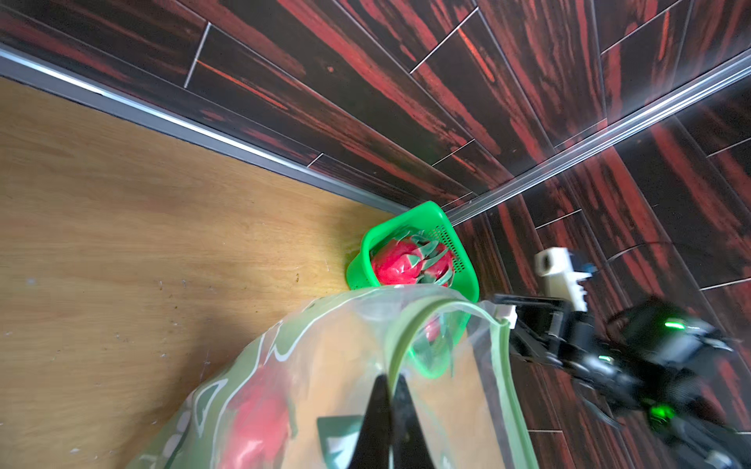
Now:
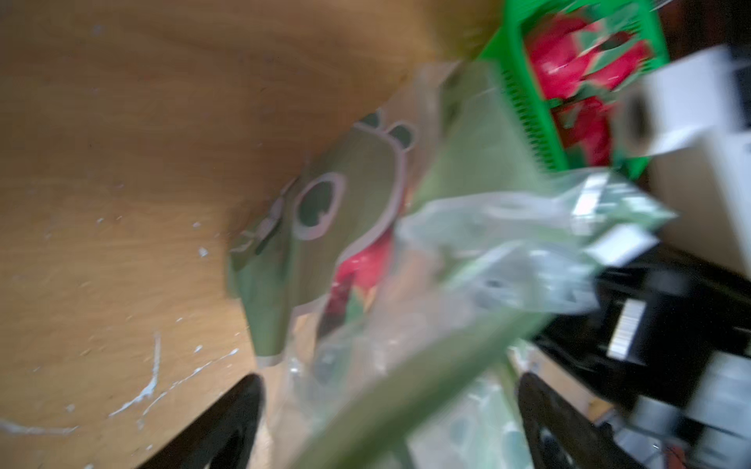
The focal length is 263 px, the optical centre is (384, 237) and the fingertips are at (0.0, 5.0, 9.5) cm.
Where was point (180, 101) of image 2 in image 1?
[92, 329]
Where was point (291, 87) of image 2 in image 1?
[202, 301]
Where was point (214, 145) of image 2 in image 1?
[118, 364]
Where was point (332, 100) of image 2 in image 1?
[236, 305]
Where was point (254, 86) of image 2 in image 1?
[168, 306]
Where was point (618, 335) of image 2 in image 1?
out of view
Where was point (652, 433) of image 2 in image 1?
out of view
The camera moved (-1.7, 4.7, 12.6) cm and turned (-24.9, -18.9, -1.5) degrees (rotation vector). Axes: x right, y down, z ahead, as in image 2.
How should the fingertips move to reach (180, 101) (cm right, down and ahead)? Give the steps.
Same point in image 1: (92, 329)
Lens distortion: small, but non-square pixels can throw off triangulation
Depth ≈ 20.9 cm
Right of the camera ≈ -16.3 cm
Down from the camera ≈ -10.2 cm
From the fingertips = (right, down, depth) - fingertips = (-16.3, -10.2, 20.9) - (0.0, 5.0, 9.5) = (-16.3, -15.2, 11.4) cm
Would closing now pinch that exact spot? no
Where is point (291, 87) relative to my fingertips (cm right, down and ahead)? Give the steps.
Same point in image 1: (202, 301)
Lens distortion: small, but non-square pixels can throw off triangulation
Depth ≈ 25.0 cm
Right of the camera ≈ -8.9 cm
Down from the camera ≈ -13.4 cm
From the fingertips = (right, down, depth) - fingertips = (-8.9, -13.4, 25.0) - (0.0, 5.0, 9.5) = (-8.9, -18.4, 15.5) cm
Would closing now pinch that exact spot? no
